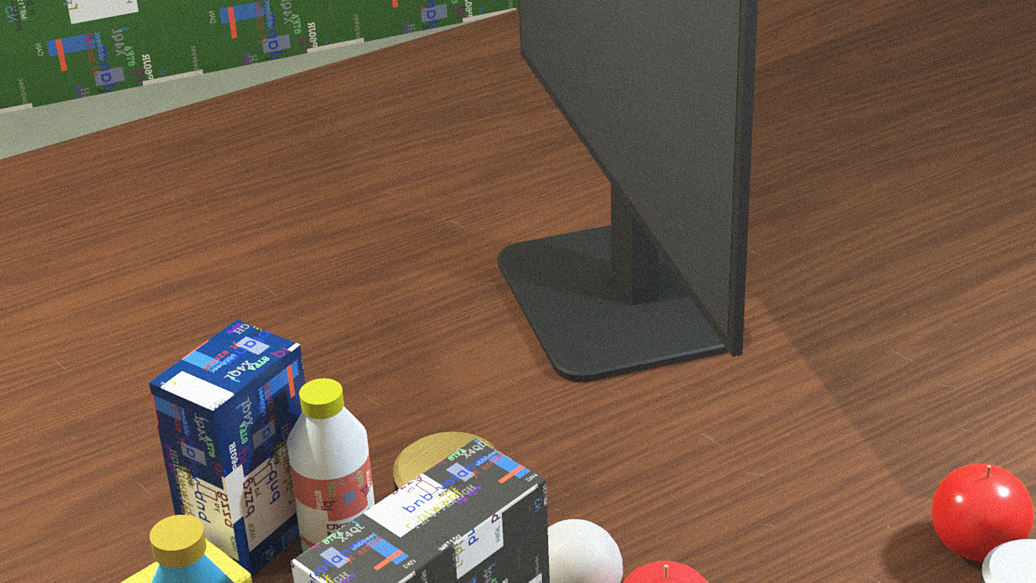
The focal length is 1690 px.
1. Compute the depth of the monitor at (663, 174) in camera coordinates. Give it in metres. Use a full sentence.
The monitor at (663, 174) lies at roughly 1.30 metres from the camera.
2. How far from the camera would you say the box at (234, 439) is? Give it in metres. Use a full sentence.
The picture puts the box at (234, 439) at a depth of 1.16 metres.
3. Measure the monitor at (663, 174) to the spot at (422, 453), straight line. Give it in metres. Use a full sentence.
The estimated distance from the spot at (422, 453) to the monitor at (663, 174) is 0.28 metres.
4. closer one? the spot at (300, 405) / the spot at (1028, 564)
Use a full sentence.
In this photo, of the spot at (300, 405) and the spot at (1028, 564), the one closer to the camera is the spot at (1028, 564).
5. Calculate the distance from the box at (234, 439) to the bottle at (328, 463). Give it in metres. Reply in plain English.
Straight-line distance, the box at (234, 439) to the bottle at (328, 463): 0.07 metres.
